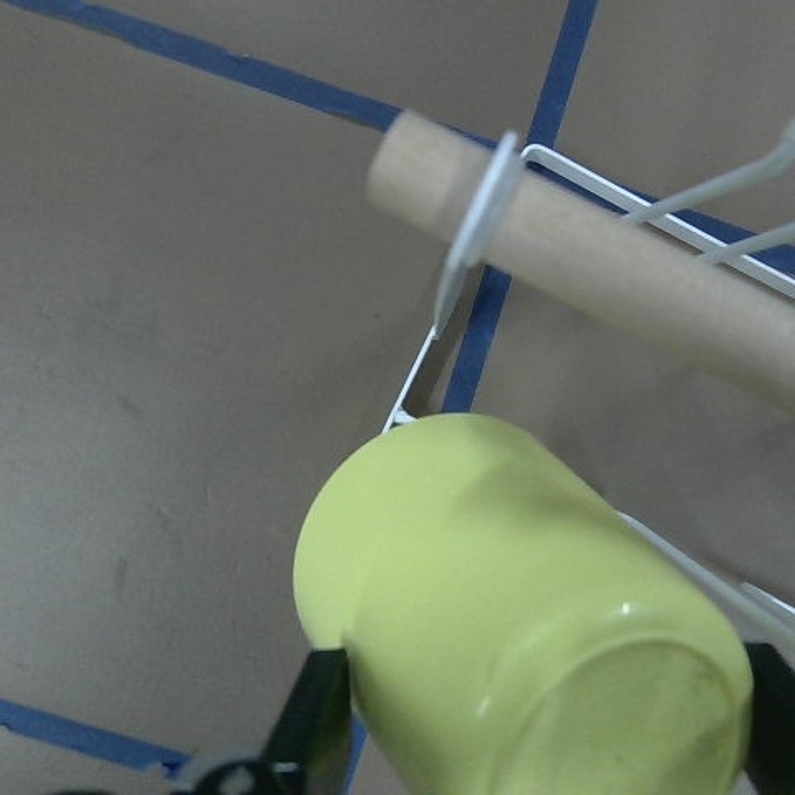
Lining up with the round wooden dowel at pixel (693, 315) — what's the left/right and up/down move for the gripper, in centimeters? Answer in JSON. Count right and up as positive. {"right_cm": 1.7, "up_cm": 7.4}
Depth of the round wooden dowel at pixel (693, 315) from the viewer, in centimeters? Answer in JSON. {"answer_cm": 10.2}
